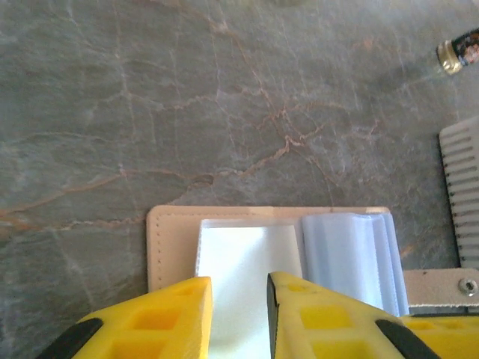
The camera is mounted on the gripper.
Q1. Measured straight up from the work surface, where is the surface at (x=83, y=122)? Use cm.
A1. 0.0

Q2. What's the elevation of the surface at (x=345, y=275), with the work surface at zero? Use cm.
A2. 1.5

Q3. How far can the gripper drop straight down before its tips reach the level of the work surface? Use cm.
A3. 2.3

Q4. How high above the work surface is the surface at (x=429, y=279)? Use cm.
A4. 2.0

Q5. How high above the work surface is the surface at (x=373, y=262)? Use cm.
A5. 1.9

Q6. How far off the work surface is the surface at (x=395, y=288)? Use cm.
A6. 2.0

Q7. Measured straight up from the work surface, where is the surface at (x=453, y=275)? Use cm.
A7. 3.0

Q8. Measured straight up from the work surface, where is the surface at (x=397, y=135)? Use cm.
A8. 0.0

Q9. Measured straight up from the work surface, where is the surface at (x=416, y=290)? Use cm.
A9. 1.5

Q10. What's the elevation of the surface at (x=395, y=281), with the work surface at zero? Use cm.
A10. 2.0

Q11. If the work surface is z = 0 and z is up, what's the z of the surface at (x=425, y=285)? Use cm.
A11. 1.9

